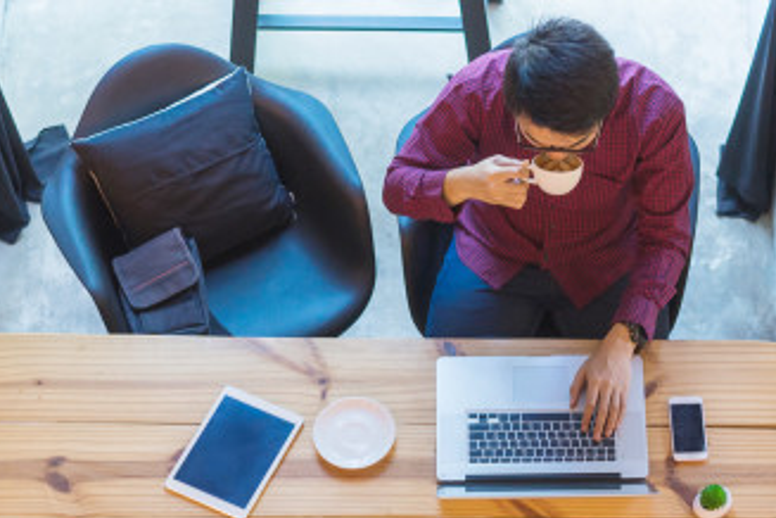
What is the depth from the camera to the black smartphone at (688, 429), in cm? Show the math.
Edge pixels: (685, 396), (690, 462)
True size across the view ≈ 11.9 cm
Size in the image = √((690 − 685)² + (462 − 396)²) = 66 px
Focal length ≈ 1260 px
Depth = focal length × true size / size in the image = 1260 × 11.9 / 66 = 227.2 cm
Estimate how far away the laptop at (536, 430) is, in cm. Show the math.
Edge pixels: (435, 427), (646, 424)
True size across the view ≈ 37.8 cm
Size in the image = √((646 − 435)² + (427 − 424)²) = 211 px
Depth = focal length × true size / size in the image = 1260 × 37.8 / 211 = 225.7 cm
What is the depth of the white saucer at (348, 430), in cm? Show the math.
Edge pixels: (311, 434), (396, 434)
True size across the view ≈ 15.4 cm
Size in the image = 396 − 311 = 85 px
Depth = focal length × true size / size in the image = 1260 × 15.4 / 85 = 228.3 cm
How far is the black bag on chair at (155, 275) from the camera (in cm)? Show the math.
Edge pixels: (173, 228), (173, 334)
True size across the view ≈ 23.2 cm
Size in the image = 334 − 228 = 106 px
Depth = focal length × true size / size in the image = 1260 × 23.2 / 106 = 275.8 cm
